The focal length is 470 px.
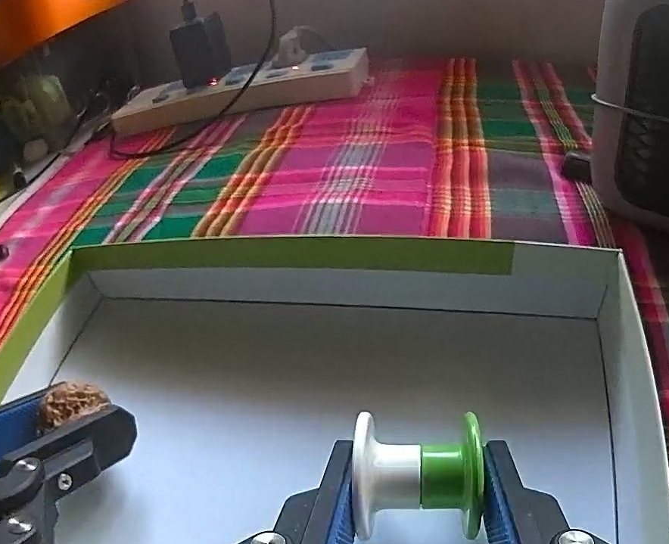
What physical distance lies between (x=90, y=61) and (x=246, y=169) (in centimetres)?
37.9

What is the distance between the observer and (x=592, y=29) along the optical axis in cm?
38.4

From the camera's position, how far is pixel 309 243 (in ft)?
0.56

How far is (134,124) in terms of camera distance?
1.386 feet

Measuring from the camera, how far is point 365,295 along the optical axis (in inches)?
7.00

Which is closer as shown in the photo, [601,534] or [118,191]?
[601,534]

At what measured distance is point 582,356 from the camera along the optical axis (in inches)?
5.70

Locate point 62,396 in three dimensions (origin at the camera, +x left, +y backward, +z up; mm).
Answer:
(100, -143, -40)

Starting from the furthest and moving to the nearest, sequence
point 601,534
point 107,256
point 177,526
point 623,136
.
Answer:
point 107,256, point 623,136, point 177,526, point 601,534

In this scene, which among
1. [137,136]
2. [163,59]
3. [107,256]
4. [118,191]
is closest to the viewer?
[107,256]

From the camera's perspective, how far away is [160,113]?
41.0 cm

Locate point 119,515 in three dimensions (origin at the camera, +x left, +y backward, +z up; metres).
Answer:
(0.079, -0.135, -0.080)

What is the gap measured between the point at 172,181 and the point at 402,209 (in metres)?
0.17

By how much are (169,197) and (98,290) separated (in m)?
0.10

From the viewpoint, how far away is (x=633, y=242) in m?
0.19

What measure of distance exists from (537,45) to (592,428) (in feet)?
1.42

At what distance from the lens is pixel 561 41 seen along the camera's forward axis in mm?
405

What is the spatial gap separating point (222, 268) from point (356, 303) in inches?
2.26

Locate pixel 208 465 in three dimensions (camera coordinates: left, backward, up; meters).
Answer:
(0.045, -0.145, -0.063)

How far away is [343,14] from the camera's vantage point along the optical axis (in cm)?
46.5

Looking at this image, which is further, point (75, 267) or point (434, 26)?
point (434, 26)

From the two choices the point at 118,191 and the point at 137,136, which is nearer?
the point at 118,191

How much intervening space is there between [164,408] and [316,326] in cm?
6.8
